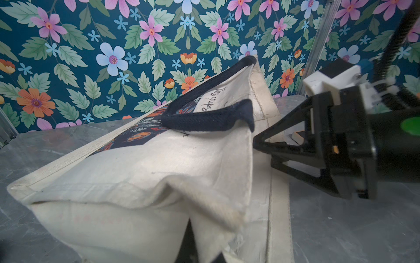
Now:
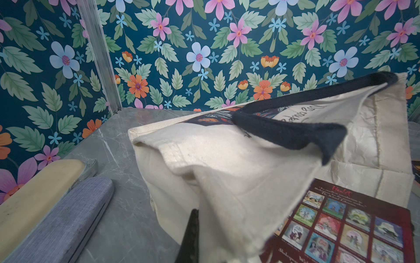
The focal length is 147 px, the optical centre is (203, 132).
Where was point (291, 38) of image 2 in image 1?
[203, 35]
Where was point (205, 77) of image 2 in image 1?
[126, 81]
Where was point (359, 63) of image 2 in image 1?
[258, 54]
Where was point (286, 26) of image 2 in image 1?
[195, 24]
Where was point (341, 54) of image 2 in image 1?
[244, 48]
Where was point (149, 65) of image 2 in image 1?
[47, 74]
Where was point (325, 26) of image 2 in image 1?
[227, 24]
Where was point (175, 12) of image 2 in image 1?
[66, 7]
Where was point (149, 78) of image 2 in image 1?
[51, 91]
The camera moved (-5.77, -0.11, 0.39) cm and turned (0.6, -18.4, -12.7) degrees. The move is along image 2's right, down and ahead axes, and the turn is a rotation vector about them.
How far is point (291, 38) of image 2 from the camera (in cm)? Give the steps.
In image 1: (203, 35)
Lens distortion: small, but non-square pixels can throw off triangulation
Estimated depth: about 47.5 cm
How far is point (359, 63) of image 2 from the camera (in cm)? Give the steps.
In image 1: (258, 54)
Lens distortion: small, but non-square pixels can throw off triangulation
Estimated depth: about 49.3 cm
